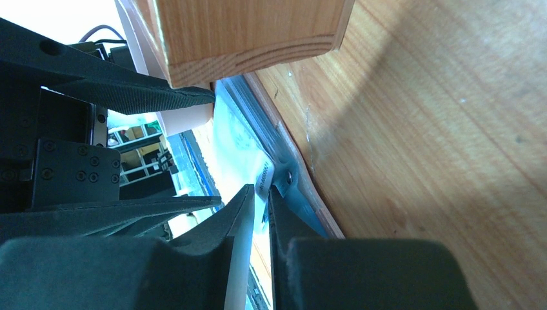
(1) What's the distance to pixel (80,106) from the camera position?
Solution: Approximately 18.1 cm
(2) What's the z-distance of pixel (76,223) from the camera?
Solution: Approximately 12.4 cm
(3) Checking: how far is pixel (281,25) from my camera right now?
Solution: Approximately 6.5 cm
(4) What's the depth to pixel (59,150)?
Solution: Approximately 15.1 cm
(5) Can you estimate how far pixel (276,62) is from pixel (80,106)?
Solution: Approximately 16.7 cm
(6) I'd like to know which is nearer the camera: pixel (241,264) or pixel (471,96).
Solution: Pixel (471,96)
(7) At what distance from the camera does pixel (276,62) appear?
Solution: Approximately 7.3 cm
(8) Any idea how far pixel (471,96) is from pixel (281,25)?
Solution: Approximately 4.3 cm
